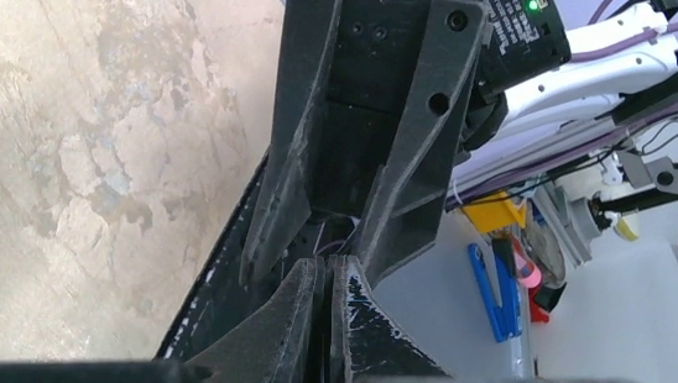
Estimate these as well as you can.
- Tell me how far into the scene the spot at pixel (657, 381) sits, measured from the camera. In m, please. Just the number.
= 2.46
- What's the distance from my viewpoint to the spot at pixel (592, 370)? In m, please. Just the number.
= 2.66
- how far away is the spot at pixel (27, 90) from the camera in this shot
In m, please. Just the number.
= 0.35
- How do the spot at pixel (616, 266) and the spot at pixel (407, 83) compare, which is closer to the camera?
= spot at pixel (407, 83)
- Depth reading at the spot at pixel (661, 299)? In m, please. Just the number.
= 2.78
- From this vantage point, how far off is the spot at pixel (114, 269)? In m, please. Just the number.
= 0.35
- Find the real distance, not the image one, between the spot at pixel (661, 299) and the spot at pixel (592, 370). In m, please. Just the number.
= 0.56
- Distance, the spot at pixel (27, 90) to the spot at pixel (407, 83)? In m, please. Just the number.
= 0.27
